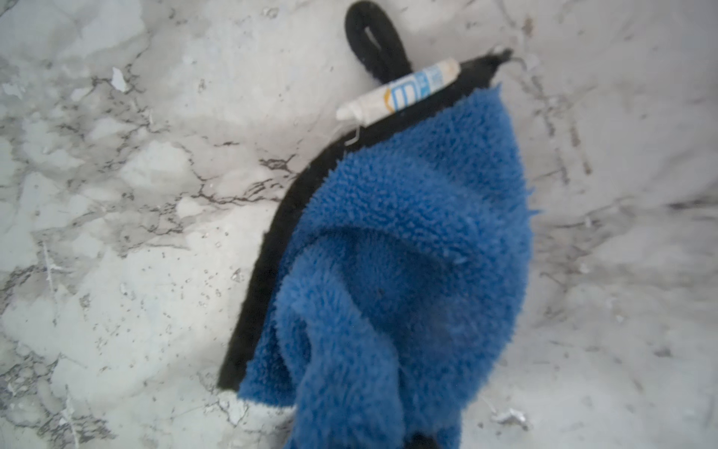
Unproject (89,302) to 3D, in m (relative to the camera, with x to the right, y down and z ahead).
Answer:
(-0.156, 0.043, 0.144)

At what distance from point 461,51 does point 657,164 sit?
72 mm

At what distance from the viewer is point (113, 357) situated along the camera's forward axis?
0.466 ft

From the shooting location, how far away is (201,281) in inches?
4.91

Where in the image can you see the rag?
(408, 252)

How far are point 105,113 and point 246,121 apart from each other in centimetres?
8.7

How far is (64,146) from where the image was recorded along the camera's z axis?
0.465 feet

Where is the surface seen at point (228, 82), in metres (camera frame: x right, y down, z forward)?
(-0.061, -0.060, 0.115)

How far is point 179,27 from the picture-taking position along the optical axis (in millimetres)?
120

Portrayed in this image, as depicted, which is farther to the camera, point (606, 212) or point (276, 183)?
point (276, 183)

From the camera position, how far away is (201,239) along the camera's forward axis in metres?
0.123

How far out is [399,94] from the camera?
82 millimetres

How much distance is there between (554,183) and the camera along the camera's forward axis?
0.287 feet

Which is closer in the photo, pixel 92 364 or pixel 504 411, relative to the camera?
pixel 504 411

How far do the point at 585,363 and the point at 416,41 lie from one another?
0.410 feet

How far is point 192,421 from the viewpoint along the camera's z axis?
131 mm

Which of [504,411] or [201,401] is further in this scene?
[201,401]

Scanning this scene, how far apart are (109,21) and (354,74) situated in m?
0.137
